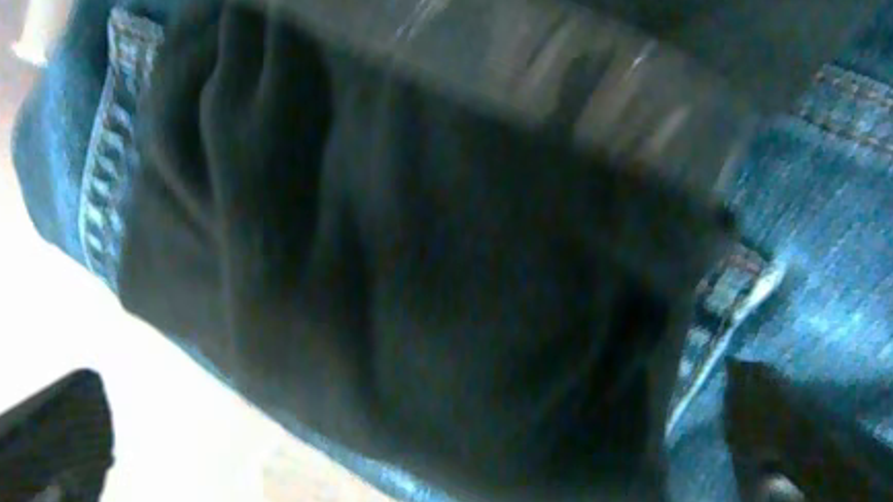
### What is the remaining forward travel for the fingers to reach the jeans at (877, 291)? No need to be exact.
2 cm or so.

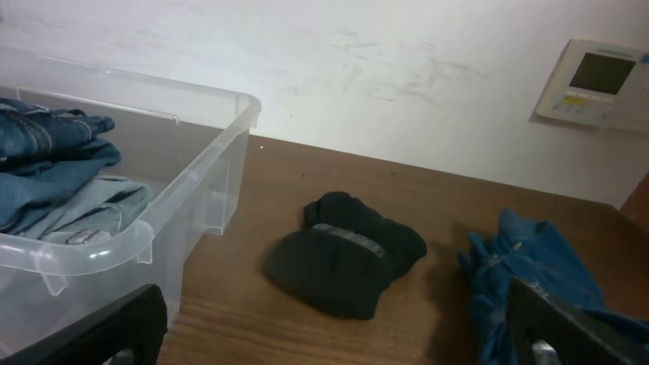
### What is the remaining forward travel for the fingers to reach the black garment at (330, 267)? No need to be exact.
17 cm or so.

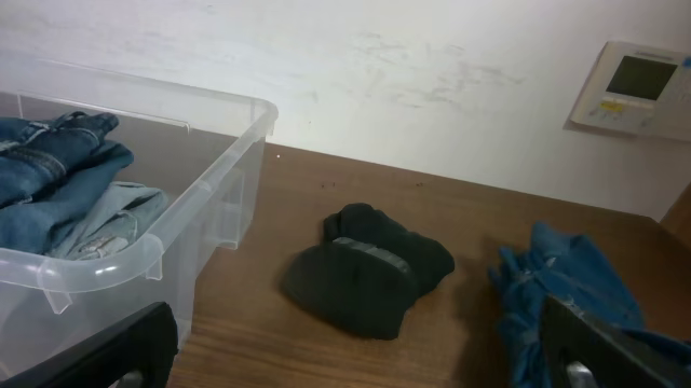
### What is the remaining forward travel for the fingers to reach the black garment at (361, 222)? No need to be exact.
27 cm or so.

